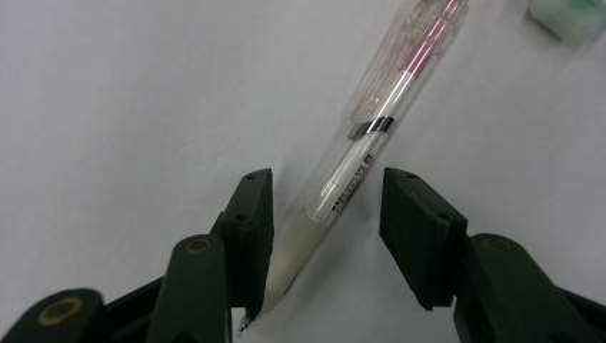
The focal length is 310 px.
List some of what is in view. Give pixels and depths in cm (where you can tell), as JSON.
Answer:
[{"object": "pink refill", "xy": [372, 129], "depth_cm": 11.2}, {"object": "green-and-white marker", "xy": [572, 15]}]

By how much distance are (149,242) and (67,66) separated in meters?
0.07

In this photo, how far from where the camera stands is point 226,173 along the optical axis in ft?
0.39

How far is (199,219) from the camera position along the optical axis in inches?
4.70

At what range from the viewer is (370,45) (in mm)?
111

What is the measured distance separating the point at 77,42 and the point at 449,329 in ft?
0.58

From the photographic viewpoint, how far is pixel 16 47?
0.12 metres

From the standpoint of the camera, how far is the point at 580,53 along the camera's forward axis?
10.6cm

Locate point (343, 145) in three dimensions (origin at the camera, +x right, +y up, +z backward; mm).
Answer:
(15, 10, -113)

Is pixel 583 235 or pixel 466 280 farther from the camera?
pixel 583 235

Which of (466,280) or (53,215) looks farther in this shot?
(53,215)

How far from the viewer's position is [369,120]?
11.2 centimetres

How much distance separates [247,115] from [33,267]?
4.24 inches

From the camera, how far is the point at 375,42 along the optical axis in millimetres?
111

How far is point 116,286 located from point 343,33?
131 mm

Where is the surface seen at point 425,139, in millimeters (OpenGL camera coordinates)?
(44, 12, -112)

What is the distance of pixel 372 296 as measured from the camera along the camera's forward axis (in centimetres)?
11.7
